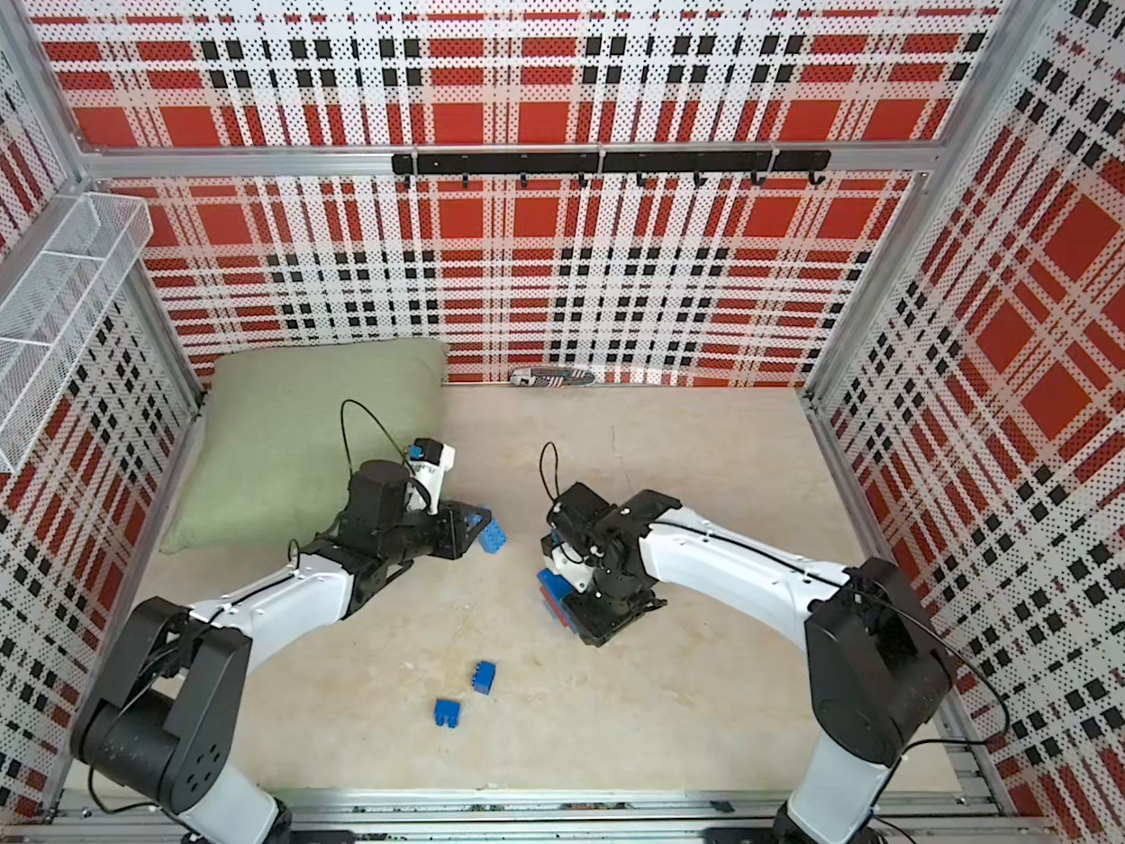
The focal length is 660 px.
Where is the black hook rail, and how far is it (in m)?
(405, 163), 0.897 m
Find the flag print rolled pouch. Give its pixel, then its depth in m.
(527, 375), 1.234 m
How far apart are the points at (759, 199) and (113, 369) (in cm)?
102.5
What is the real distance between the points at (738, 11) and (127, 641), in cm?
93.2
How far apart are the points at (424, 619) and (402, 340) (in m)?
0.52
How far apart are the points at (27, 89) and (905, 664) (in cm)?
112.4
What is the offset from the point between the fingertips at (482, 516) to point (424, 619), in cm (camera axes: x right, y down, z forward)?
-8.3, 15.3, 5.7
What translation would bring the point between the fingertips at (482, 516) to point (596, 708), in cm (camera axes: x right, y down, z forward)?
15.1, 25.1, -2.2
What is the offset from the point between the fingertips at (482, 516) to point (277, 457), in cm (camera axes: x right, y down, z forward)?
-30.2, -8.0, 8.4
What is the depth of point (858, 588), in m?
0.51
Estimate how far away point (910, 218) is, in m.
0.97
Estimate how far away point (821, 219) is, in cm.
101.0
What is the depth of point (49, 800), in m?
0.84
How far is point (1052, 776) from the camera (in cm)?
77.5
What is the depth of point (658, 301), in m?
1.15
